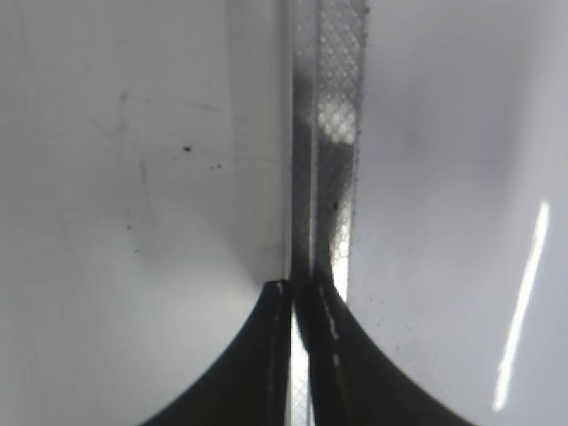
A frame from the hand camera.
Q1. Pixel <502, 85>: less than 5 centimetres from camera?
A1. No

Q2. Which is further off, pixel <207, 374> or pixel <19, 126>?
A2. Pixel <19, 126>

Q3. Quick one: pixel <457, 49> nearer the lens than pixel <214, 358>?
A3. Yes

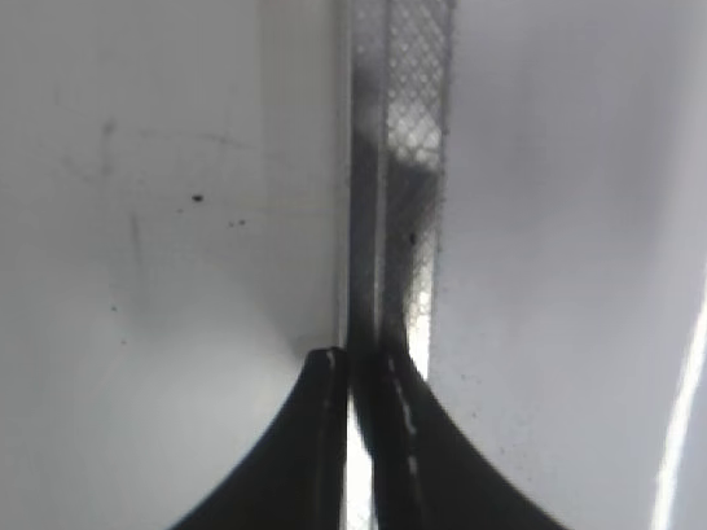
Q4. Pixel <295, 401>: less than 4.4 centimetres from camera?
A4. No

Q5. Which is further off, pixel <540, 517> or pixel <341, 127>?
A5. Pixel <341, 127>

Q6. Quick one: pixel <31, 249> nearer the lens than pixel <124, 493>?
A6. Yes

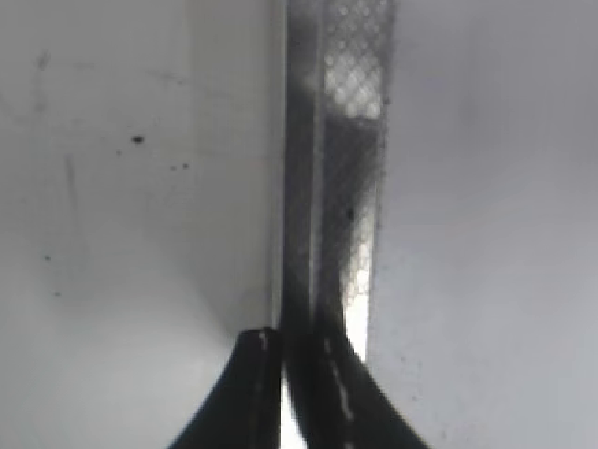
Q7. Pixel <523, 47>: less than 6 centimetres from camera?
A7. No

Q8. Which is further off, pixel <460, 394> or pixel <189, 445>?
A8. Pixel <460, 394>

